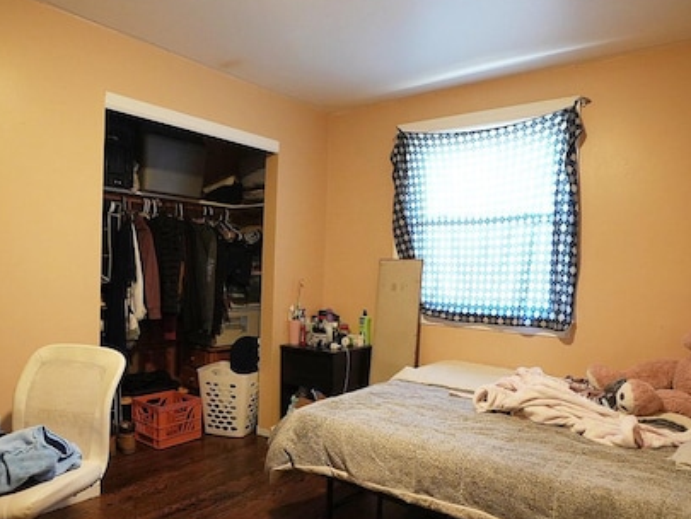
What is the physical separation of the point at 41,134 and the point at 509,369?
2.86m

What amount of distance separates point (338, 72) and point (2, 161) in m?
1.91

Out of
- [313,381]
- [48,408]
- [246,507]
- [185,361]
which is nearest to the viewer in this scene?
[48,408]

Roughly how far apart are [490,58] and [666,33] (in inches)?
33.4

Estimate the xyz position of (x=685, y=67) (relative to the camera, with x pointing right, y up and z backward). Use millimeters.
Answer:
(1760, 988, -2581)

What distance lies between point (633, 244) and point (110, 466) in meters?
3.31

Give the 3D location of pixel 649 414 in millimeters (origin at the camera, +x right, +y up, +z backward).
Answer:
(1328, -682, -2094)

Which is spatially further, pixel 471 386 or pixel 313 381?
pixel 313 381

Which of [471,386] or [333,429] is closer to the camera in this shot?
[333,429]

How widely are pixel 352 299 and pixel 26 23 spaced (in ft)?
8.29

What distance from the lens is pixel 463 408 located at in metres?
2.22

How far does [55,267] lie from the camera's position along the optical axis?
2386mm

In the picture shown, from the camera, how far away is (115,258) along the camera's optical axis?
124 inches

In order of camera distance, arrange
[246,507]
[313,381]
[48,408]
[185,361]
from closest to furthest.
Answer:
[48,408]
[246,507]
[313,381]
[185,361]

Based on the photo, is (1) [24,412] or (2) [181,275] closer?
(1) [24,412]

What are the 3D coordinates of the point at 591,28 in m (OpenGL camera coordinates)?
(1.22, 1.14, -2.47)

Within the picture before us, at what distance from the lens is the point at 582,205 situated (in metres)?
2.84

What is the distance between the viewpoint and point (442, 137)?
3.30 metres

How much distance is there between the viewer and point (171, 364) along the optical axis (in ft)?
13.2

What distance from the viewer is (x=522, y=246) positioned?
296 centimetres

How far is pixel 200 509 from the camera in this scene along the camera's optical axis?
2.37 m

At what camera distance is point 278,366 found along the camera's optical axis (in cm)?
352

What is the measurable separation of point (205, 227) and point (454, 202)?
186cm
